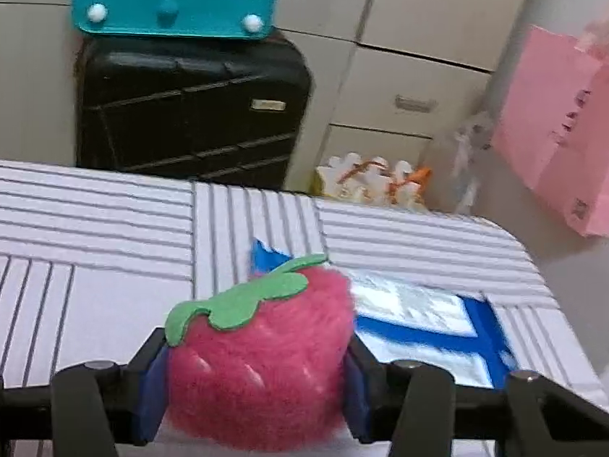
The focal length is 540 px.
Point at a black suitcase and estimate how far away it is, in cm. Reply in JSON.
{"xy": [193, 108], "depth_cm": 77.9}
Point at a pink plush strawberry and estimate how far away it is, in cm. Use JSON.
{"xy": [258, 355], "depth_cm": 13.5}
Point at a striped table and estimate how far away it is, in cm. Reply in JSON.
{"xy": [41, 290], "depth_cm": 22.3}
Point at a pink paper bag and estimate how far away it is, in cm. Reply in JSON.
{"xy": [576, 130], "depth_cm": 74.4}
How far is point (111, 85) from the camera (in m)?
0.735
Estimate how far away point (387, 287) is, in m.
0.251
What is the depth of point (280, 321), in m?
0.141
